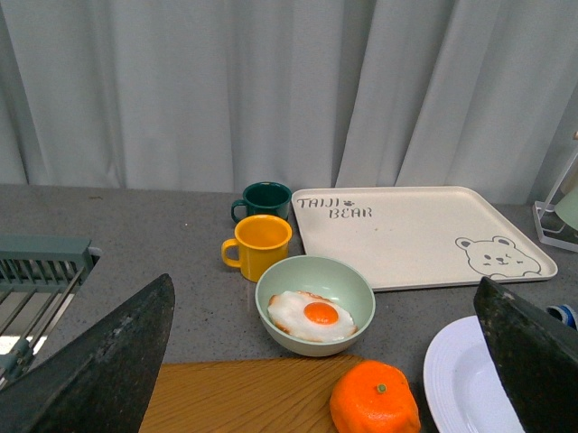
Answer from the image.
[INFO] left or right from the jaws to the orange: right
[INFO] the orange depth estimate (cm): 29.1
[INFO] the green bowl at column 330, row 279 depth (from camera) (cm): 45.8
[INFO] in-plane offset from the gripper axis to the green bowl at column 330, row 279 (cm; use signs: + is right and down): (4.3, 22.5)
